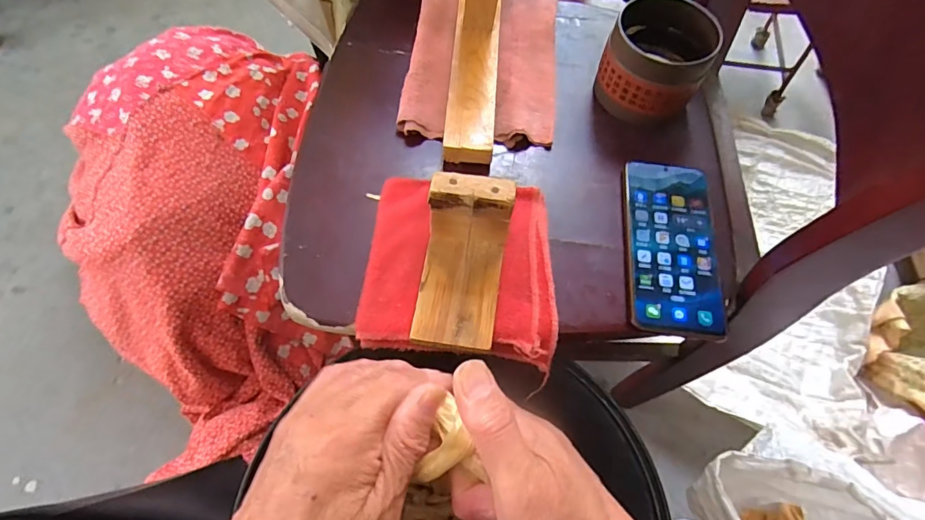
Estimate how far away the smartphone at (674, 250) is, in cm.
41.0
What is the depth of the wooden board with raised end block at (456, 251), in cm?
34.4
